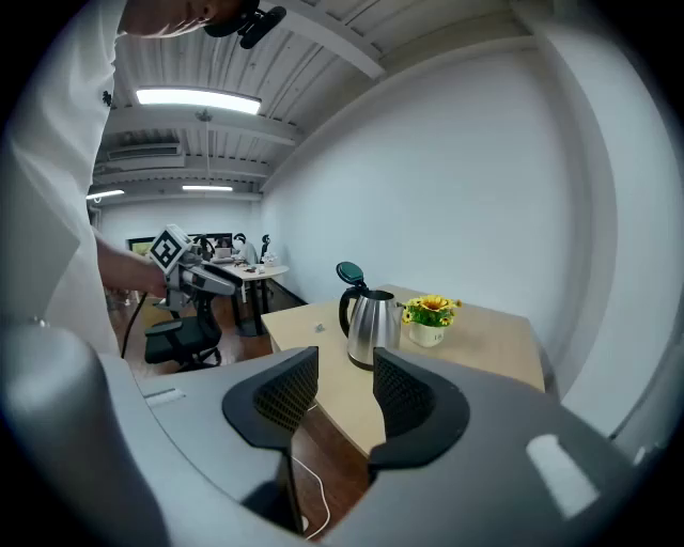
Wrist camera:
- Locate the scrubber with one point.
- can't see any scrubber
